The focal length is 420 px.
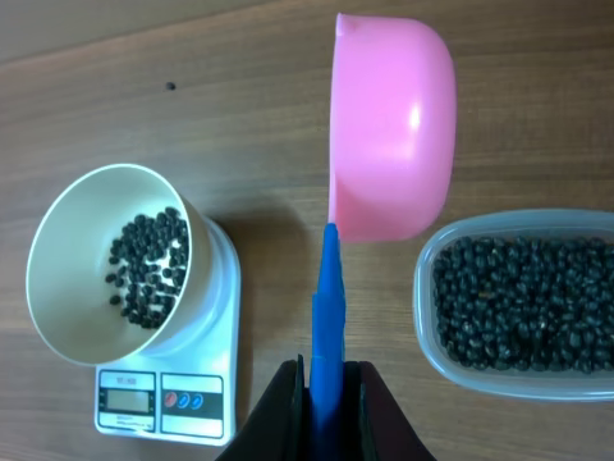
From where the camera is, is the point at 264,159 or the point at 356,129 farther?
the point at 264,159

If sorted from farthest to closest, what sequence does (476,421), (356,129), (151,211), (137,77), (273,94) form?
1. (137,77)
2. (273,94)
3. (151,211)
4. (476,421)
5. (356,129)

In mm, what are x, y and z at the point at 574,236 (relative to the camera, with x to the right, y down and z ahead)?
(189, 4, 280)

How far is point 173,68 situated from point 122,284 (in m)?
0.271

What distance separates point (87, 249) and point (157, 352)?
0.405 ft

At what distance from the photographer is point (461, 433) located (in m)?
0.325

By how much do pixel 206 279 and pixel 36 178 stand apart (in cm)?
34.7

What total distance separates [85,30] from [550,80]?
0.562m

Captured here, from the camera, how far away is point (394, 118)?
0.345 feet

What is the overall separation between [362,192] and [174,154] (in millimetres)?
416

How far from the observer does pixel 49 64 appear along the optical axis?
594 millimetres

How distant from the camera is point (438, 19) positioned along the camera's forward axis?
41.0cm

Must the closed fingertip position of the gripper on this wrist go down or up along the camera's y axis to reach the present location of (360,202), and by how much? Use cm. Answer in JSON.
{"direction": "up", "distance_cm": 4.2}

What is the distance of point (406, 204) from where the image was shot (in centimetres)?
11.3

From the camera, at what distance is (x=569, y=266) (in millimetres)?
289

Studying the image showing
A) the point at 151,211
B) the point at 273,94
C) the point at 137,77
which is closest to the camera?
the point at 151,211

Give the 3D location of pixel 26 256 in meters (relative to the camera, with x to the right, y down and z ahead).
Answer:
(-0.345, 0.032, 0.528)

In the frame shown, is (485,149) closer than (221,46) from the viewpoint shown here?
Yes

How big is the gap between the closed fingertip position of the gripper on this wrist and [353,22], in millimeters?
95

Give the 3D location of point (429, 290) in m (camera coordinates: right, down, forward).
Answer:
(0.089, 0.043, 0.296)

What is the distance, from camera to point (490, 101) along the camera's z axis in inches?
14.71

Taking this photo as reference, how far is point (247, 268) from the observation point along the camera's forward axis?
421 mm

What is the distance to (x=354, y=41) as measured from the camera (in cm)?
11.0

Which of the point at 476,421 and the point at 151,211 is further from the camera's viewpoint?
the point at 151,211

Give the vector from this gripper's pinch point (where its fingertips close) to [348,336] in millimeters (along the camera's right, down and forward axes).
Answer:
(33, 60, 278)

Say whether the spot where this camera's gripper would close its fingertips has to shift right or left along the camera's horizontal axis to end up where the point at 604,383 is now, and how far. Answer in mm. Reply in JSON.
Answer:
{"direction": "right", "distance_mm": 174}

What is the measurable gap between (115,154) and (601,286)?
51.6 centimetres
